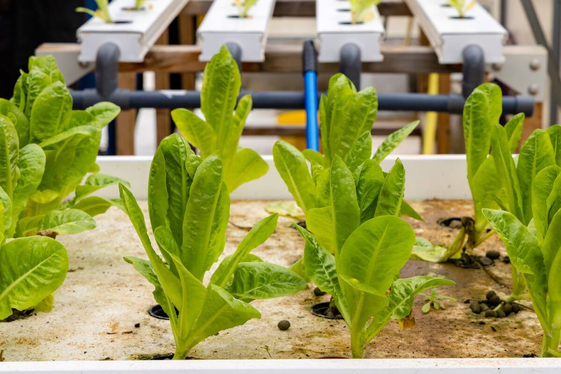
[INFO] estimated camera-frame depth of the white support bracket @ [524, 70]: 267 cm
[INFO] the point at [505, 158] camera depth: 171 cm
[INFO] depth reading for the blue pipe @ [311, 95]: 233 cm
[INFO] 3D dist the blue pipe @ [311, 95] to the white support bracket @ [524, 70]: 64 cm
